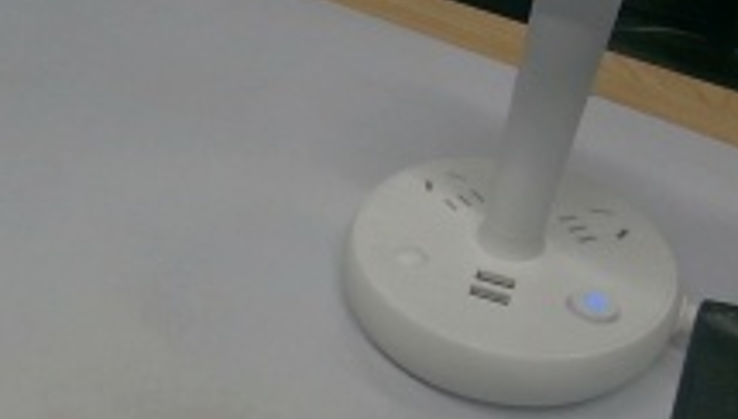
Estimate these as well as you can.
Q1. Can you measure the small blue-lit button at column 588, row 303 to the surface at column 461, row 180? Give it in cm. Return JSON.
A1. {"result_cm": 7.8}

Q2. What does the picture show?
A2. A round white base with power sockets, USB ports, a blue-lit button and an upright post sits on a pale grey surface with a wooden edge behind it.

Q3. So how far away from us is the small blue-lit button at column 588, row 303 in this picture? Give it in cm. Return JSON.
A3. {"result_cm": 26.3}

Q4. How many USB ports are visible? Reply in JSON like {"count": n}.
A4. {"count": 2}

Q5. what's the gap in depth from the surface at column 461, row 180 to the surface at column 688, row 135
Give it in cm. Return JSON.
A5. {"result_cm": 10.0}

